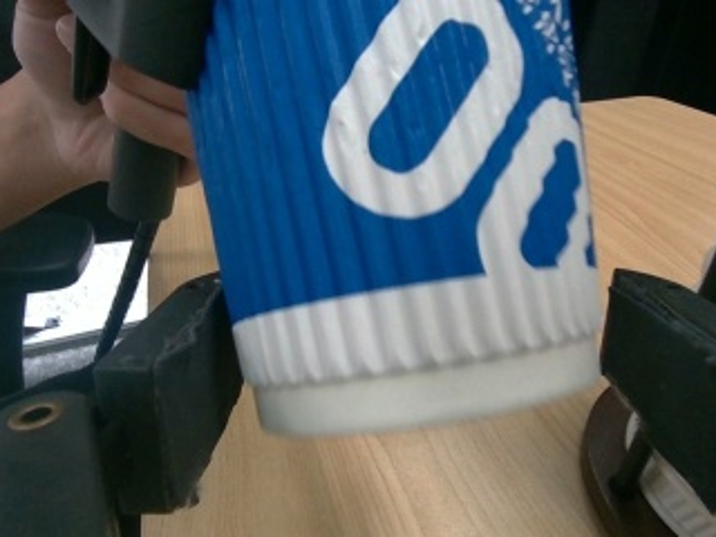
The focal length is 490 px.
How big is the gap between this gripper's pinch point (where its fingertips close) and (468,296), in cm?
5.6

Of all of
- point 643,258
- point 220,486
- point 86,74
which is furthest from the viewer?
point 643,258

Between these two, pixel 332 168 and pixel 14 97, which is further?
pixel 14 97

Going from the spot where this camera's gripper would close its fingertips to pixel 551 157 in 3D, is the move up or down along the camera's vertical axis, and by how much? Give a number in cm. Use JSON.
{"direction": "up", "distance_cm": 2.0}

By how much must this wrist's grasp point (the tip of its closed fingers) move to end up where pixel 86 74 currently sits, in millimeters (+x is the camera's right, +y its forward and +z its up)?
(-79, 7, 53)

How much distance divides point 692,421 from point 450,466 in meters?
0.126

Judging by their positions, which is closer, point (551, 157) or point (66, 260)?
point (551, 157)

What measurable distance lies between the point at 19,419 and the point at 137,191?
0.434 ft

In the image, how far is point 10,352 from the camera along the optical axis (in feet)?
1.231

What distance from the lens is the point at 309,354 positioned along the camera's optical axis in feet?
0.201

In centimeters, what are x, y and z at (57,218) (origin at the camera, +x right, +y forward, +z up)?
(-23.4, 38.9, 3.9)

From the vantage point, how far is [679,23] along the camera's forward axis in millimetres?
1216

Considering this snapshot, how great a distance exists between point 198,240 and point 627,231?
0.957 ft

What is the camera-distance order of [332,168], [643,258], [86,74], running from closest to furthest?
[332,168] → [86,74] → [643,258]

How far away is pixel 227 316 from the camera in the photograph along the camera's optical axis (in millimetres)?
79

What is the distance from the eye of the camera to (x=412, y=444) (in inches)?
7.59

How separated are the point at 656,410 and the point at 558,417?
0.132m

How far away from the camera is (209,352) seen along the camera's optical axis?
0.240ft

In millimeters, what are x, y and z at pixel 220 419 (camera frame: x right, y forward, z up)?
(-21, 77, -23)

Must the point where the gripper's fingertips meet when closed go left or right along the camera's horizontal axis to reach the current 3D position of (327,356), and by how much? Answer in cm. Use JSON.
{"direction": "left", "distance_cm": 1.8}

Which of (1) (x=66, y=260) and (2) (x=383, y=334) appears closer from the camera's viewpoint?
(2) (x=383, y=334)

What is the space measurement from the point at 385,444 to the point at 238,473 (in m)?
0.057

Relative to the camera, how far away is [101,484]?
0.168 ft

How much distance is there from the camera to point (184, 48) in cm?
6.8

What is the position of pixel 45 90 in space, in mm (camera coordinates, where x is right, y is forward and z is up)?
(-116, 186, 67)

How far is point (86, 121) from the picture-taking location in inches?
7.59

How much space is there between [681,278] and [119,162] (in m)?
0.297
